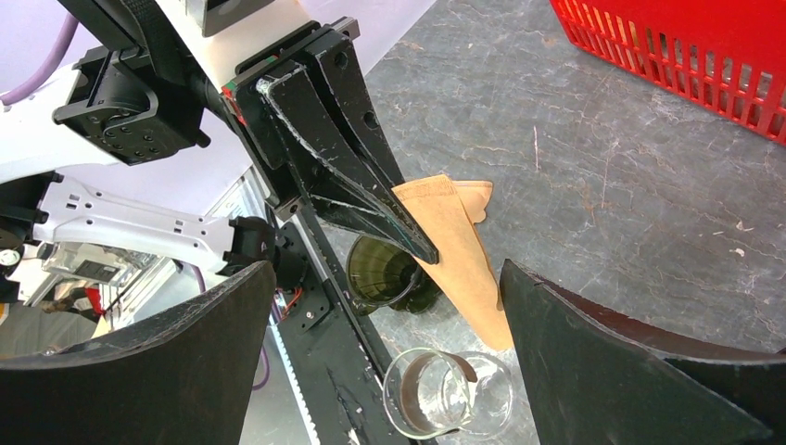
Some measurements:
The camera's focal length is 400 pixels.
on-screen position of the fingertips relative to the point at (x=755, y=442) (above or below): above
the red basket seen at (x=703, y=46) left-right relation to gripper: right
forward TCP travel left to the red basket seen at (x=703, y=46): 0.241 meters
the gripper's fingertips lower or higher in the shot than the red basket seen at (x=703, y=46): lower
